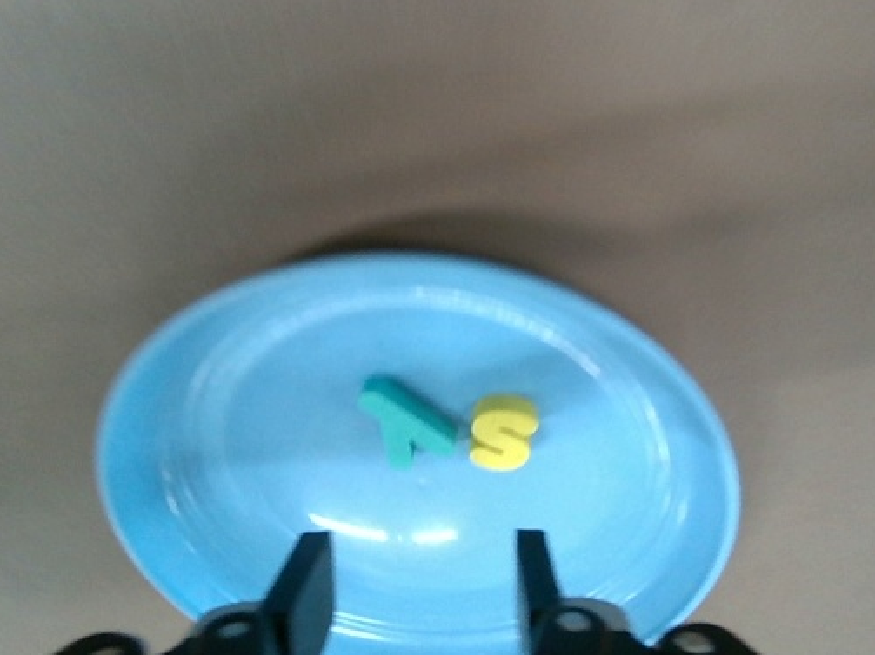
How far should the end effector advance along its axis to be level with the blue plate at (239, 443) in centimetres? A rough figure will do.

6

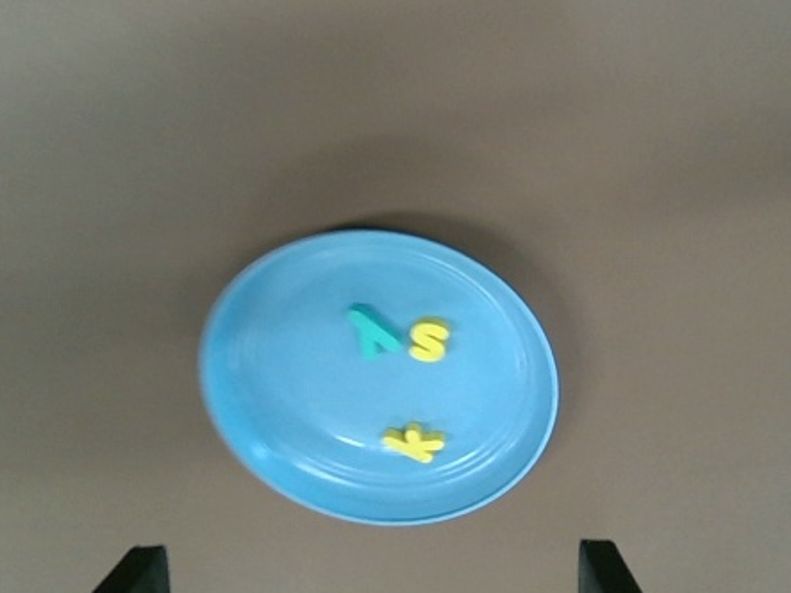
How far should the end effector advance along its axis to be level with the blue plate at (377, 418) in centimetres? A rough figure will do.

25

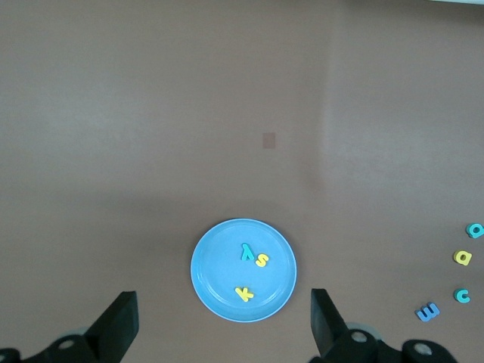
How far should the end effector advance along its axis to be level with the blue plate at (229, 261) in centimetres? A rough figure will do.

39

